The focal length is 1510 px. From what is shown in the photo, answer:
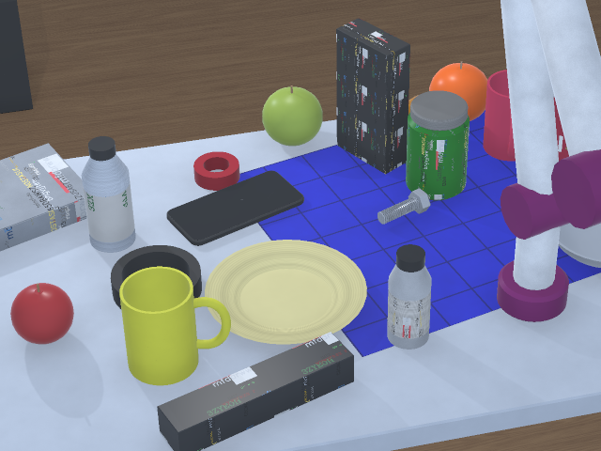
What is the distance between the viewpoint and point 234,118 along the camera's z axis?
10.797 ft

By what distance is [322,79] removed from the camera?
11.194 ft

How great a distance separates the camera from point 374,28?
179.6 cm

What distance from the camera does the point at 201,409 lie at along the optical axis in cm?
148.1

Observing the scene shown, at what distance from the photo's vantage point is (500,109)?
182.8 centimetres

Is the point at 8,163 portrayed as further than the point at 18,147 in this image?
No

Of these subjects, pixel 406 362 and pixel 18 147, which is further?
pixel 18 147

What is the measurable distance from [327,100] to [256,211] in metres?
1.587

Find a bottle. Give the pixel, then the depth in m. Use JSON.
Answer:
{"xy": [408, 299], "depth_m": 1.556}

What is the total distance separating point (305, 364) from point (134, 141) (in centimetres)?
176.7

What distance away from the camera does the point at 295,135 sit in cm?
186.7

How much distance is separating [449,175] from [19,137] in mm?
1670

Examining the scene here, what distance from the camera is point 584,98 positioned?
3.990ft

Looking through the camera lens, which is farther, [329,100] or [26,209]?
[329,100]

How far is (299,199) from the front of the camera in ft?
5.905

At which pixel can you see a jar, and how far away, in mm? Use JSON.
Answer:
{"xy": [438, 145], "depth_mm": 1751}

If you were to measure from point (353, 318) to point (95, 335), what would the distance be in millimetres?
279

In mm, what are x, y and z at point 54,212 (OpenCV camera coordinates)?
(-287, -15, 1761)

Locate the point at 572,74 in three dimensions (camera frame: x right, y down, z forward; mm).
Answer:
(222, -123, 1230)
